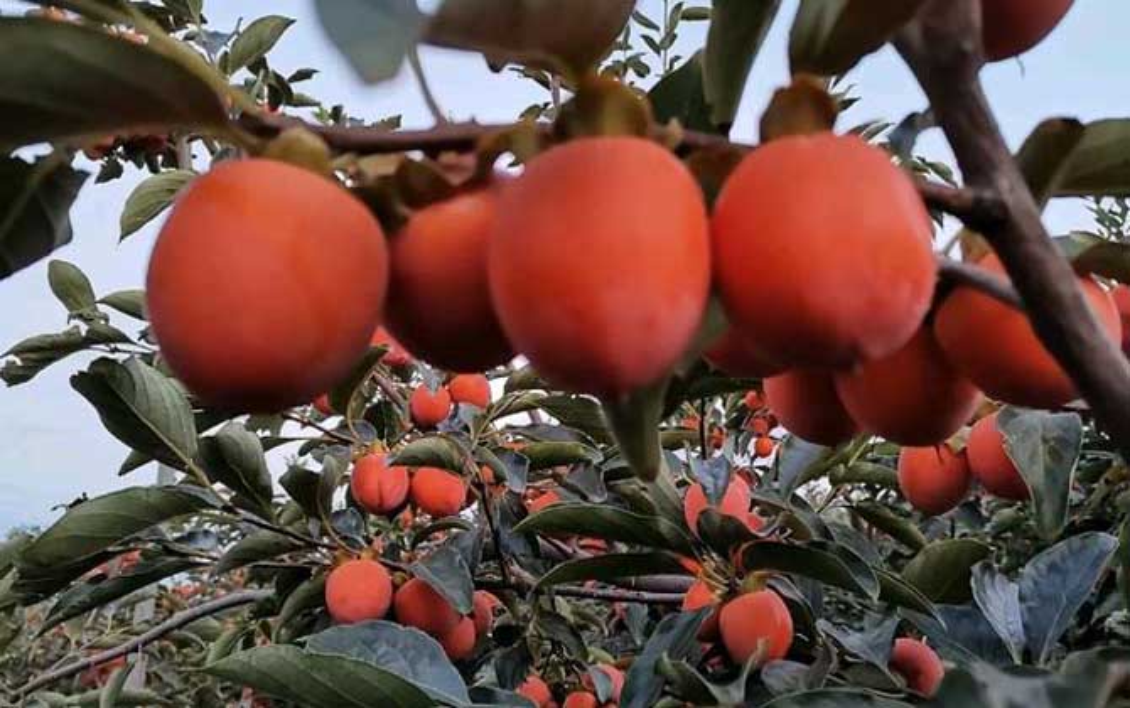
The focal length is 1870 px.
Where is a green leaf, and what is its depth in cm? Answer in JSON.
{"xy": [110, 523], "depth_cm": 145.6}
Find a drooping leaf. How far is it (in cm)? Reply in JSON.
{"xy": [140, 408], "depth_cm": 147.1}
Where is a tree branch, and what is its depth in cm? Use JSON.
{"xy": [147, 638], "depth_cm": 184.7}
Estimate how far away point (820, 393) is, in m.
0.95
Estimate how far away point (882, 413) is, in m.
0.92
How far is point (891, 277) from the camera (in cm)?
83.0
